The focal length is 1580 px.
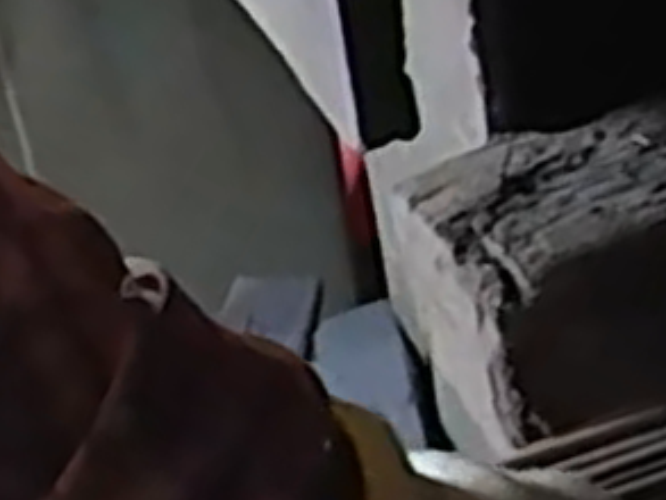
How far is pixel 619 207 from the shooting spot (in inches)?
19.85

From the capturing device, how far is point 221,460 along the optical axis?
295 mm

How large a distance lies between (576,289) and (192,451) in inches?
9.09

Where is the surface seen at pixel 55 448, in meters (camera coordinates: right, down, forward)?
(-0.049, 0.035, 0.288)

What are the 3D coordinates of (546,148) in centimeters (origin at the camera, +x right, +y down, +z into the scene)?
(7.4, -3.5, 54.0)

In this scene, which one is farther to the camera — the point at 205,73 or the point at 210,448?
the point at 205,73

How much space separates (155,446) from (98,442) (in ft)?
0.033

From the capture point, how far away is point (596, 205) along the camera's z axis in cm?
50.5

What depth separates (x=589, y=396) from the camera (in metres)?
0.507

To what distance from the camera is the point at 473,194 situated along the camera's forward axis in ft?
1.719

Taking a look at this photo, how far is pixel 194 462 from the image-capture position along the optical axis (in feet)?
0.964

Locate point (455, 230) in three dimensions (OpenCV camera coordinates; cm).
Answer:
(4.0, -0.6, 51.1)

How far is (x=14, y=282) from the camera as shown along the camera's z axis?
0.288 metres

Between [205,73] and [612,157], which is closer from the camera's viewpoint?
[612,157]

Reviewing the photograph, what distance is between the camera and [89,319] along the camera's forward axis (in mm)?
297

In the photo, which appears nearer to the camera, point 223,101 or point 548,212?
point 548,212

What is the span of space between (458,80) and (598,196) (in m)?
0.071

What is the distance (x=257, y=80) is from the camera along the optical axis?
2.723 ft

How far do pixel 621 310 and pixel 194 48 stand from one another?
0.379 m

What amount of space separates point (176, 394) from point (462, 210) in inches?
9.10

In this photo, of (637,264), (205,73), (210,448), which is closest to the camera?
(210,448)

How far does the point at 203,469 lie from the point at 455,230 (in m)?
0.230

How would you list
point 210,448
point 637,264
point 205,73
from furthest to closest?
point 205,73
point 637,264
point 210,448
